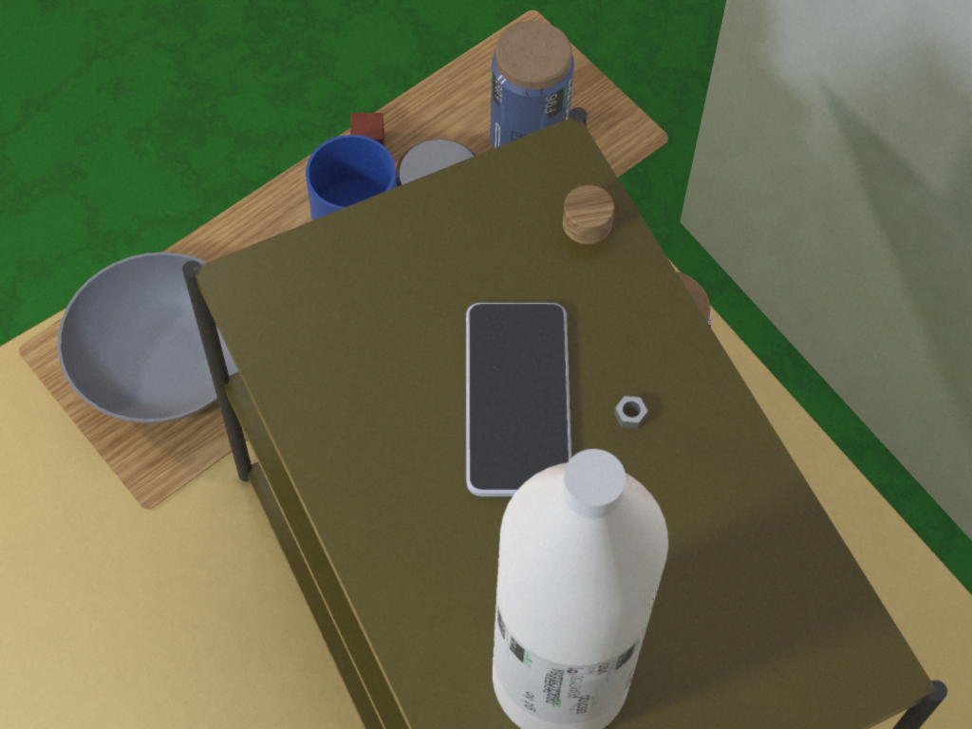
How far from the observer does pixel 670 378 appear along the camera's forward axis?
1223 mm

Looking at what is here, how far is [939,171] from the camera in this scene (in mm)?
1875

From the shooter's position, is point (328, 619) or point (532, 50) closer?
point (328, 619)

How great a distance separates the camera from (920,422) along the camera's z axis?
220.9 cm

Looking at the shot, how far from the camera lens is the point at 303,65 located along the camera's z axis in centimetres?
259.9

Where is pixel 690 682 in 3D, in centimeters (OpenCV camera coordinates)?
(13.1, 20.3, 112.2)

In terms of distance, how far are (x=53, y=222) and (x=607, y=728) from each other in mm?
1582

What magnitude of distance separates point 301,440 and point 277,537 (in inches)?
14.11

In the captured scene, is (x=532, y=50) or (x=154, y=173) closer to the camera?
(x=532, y=50)

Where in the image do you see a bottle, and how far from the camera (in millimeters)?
(574, 592), 888 millimeters

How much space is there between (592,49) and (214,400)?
1236 mm

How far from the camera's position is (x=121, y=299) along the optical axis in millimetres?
1640

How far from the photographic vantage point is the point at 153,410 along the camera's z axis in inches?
62.77

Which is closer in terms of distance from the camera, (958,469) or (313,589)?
(313,589)

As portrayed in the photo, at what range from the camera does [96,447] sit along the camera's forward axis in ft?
5.213

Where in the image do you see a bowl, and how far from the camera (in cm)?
[138, 342], 163.5 cm

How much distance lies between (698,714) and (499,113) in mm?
737

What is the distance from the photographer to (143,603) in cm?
152.3

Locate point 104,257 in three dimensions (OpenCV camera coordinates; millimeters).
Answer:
(-531, -149, 2441)
